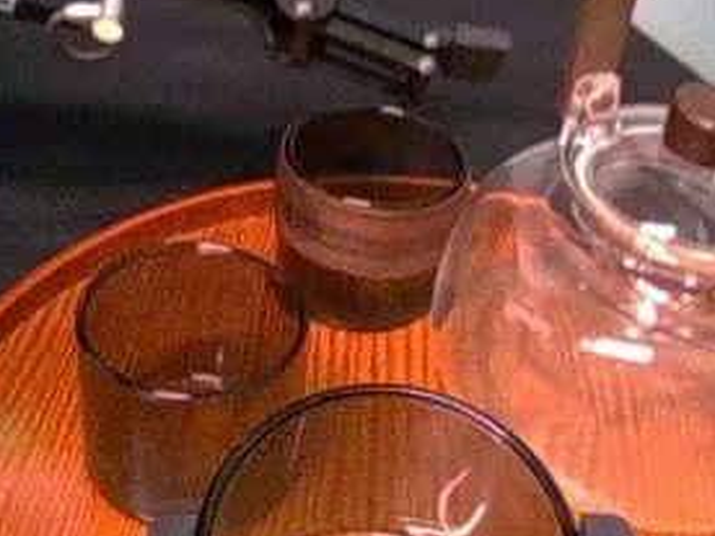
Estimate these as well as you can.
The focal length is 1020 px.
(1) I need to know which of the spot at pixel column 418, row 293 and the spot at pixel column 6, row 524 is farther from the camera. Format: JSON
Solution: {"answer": "spot at pixel column 418, row 293"}
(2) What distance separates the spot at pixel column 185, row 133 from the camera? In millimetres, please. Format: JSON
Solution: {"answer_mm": 486}
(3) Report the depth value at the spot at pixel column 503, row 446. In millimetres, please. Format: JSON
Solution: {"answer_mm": 190}
